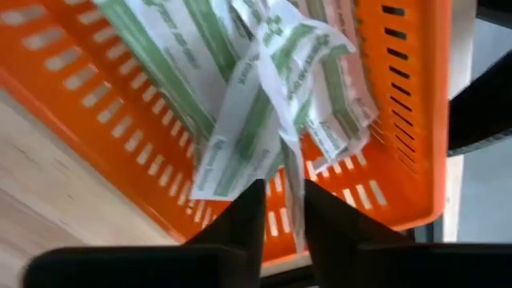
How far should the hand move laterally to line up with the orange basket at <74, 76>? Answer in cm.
left: 7.0 centimeters

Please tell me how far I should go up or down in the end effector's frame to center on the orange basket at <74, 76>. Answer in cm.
up: 4.7 centimeters

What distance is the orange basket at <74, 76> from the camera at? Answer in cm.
8.1 centimeters

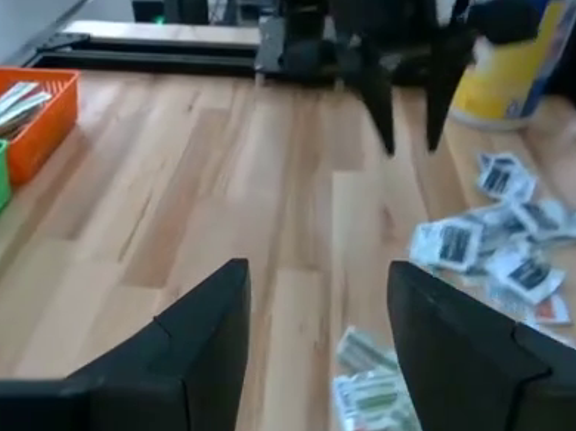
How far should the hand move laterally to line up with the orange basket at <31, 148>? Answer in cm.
left: 25.7 centimeters

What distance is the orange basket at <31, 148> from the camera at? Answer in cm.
46.8 centimeters

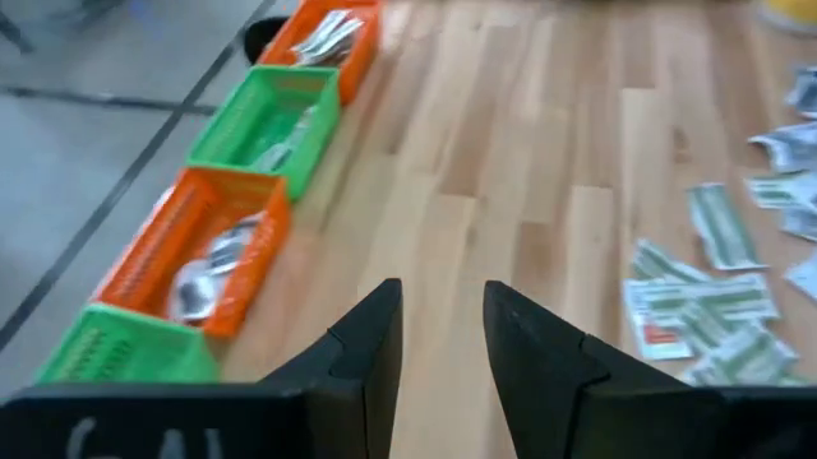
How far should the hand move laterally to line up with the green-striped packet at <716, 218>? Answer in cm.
right: 24.7 centimeters

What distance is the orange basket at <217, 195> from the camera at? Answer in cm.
42.0 centimeters

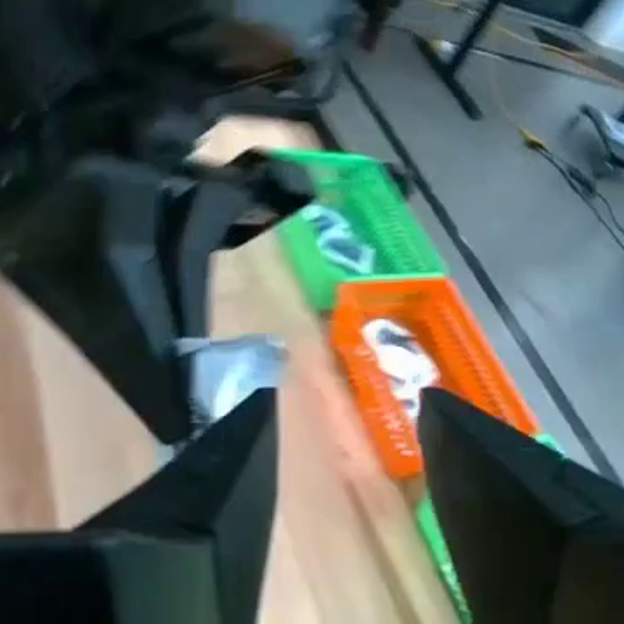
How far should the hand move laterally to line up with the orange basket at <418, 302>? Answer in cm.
right: 8.7 centimeters

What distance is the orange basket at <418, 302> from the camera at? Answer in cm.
48.4 centimeters

